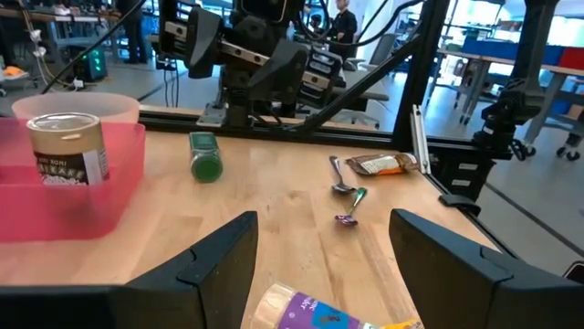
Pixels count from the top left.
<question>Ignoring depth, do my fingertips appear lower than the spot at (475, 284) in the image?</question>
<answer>nope</answer>
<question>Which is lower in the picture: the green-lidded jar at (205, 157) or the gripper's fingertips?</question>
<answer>the gripper's fingertips</answer>
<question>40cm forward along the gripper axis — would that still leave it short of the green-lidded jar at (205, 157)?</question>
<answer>nope</answer>
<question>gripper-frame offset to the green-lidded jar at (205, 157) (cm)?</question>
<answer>left: 13.7; down: 7.5; forward: 30.3</answer>
